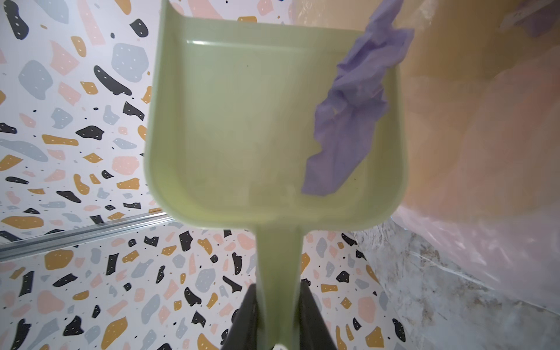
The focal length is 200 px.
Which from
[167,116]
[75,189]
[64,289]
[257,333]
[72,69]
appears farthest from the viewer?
[64,289]

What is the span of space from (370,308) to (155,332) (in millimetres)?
568

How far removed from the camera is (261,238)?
0.265ft

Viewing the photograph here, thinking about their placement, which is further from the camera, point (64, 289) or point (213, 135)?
point (64, 289)

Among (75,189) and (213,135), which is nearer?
(213,135)

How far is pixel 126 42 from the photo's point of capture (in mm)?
315

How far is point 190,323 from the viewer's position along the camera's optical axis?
0.50 metres

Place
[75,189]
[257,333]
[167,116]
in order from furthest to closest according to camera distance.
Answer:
[75,189] → [167,116] → [257,333]

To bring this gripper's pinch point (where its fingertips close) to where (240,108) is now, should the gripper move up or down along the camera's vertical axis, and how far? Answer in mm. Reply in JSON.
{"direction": "up", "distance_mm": 88}

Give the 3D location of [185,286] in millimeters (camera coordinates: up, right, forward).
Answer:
(-262, -249, 542)

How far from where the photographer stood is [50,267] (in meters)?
0.53

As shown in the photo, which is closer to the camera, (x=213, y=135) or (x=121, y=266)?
(x=213, y=135)

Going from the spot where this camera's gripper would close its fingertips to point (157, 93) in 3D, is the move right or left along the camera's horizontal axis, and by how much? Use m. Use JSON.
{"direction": "left", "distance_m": 0.052}

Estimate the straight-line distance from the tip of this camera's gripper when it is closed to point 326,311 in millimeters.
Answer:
542

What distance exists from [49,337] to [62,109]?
1.625 ft

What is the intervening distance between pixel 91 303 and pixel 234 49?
2.267 ft

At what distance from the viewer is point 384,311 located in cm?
55.1

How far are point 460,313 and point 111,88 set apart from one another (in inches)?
28.41

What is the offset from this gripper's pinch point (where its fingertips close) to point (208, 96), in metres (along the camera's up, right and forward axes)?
(0.094, -0.035, 0.009)

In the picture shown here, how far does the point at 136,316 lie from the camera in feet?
1.63

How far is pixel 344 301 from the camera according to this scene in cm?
55.7

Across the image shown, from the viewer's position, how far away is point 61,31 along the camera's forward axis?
285 mm

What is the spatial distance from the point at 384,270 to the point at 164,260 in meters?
0.60

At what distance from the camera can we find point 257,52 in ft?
0.35

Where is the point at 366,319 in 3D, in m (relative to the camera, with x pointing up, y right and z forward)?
(-0.344, 0.247, 0.537)

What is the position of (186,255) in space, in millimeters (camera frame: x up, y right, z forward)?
(-195, -266, 585)

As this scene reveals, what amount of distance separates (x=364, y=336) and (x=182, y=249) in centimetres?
55.3
